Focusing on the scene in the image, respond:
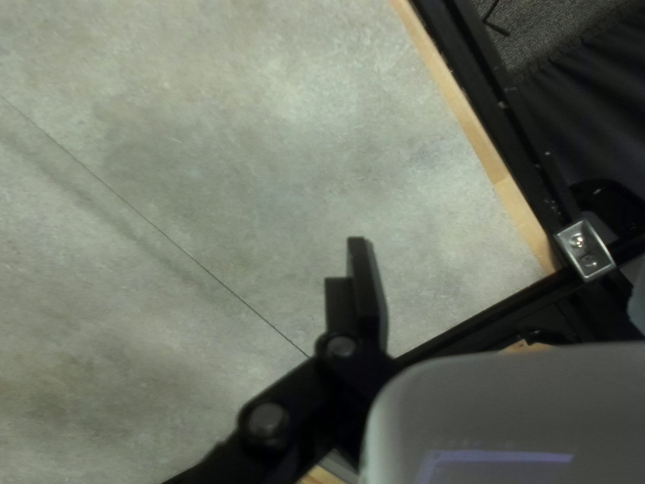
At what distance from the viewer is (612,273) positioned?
27.7 cm

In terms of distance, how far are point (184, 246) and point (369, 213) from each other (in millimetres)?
107

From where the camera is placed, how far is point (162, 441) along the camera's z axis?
38.5cm

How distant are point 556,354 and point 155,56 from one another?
20.7 centimetres

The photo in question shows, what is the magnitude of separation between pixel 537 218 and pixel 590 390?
0.223m

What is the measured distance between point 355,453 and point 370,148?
170 mm

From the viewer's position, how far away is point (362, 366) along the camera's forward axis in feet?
0.328

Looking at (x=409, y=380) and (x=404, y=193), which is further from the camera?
(x=404, y=193)

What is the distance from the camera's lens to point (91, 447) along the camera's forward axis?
38.3 cm

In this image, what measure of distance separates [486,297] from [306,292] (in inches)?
4.53

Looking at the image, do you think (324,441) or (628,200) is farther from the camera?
(628,200)

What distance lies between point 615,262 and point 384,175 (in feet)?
0.477

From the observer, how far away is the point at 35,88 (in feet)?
0.740

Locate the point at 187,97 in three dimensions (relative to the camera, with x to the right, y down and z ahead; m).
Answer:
(-0.064, -0.068, 0.230)

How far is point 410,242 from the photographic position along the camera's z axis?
28.2 centimetres

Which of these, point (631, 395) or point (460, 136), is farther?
point (460, 136)

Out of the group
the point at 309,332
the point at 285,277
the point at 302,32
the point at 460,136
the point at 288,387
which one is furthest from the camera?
the point at 309,332

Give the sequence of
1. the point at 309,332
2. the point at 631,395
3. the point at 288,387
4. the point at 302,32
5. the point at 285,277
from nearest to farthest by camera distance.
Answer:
the point at 631,395 < the point at 288,387 < the point at 302,32 < the point at 285,277 < the point at 309,332

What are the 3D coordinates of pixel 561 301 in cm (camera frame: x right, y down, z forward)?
(14.3, 3.6, 28.5)

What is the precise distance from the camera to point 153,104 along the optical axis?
232 millimetres

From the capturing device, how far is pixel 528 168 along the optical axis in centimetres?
26.1

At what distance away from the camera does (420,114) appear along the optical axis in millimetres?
238

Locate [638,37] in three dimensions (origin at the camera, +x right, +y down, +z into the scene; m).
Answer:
(0.566, -0.365, 0.854)
